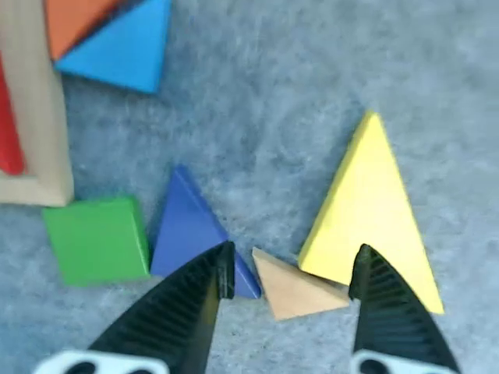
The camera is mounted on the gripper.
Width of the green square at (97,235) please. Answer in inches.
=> Close to 1.4 in.
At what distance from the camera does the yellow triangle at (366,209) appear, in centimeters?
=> The camera is 13.6 cm from the yellow triangle at (366,209).
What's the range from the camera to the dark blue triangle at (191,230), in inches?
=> About 5.4 in from the camera.
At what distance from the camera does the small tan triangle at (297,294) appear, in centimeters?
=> Close to 14.9 cm.
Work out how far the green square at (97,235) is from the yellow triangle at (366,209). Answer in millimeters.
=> Around 105 mm, point to point.
